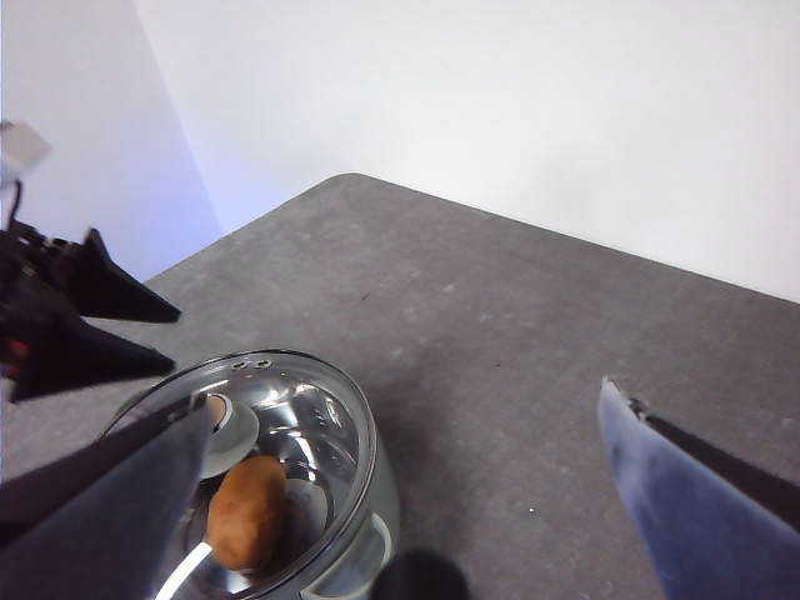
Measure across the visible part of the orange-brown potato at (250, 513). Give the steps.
Actual span ≈ 5.7 cm
Edge pixels: (209, 513), (283, 513)
Apparent span = 283 - 209 = 74 px
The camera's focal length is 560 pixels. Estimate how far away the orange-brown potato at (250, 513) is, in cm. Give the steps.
Depth = focal length * actual span / apparent span = 560 * 5.7 / 74 = 43.1 cm
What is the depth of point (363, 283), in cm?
83.2
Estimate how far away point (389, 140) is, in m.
1.020
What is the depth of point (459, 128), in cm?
90.0
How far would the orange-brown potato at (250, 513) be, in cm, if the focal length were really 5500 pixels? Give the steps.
Depth = focal length * actual span / apparent span = 5500 * 5.7 / 74 = 423.6 cm
